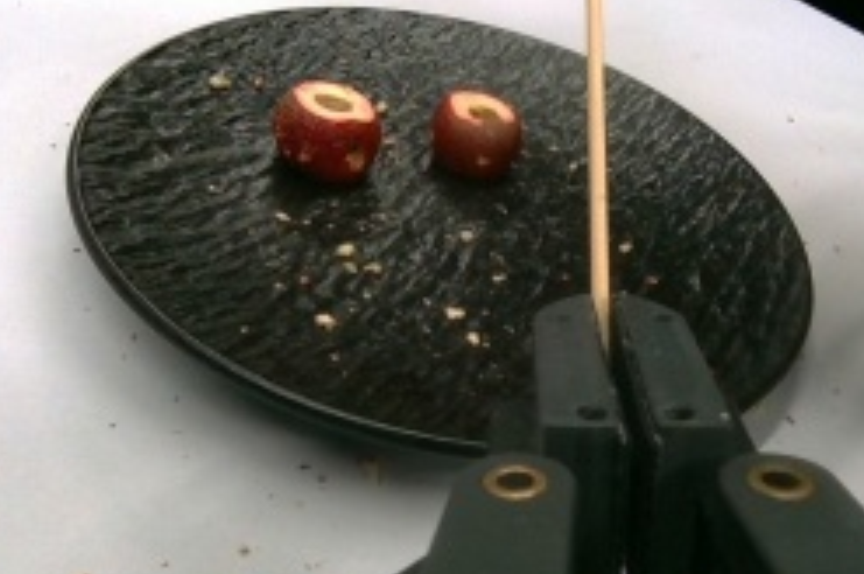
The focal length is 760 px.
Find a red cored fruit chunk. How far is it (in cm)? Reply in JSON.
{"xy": [327, 117], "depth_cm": 20.9}
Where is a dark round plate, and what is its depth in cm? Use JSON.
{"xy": [358, 295], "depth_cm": 18.8}
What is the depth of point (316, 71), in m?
0.258
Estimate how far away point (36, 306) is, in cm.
17.5
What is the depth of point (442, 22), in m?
0.294
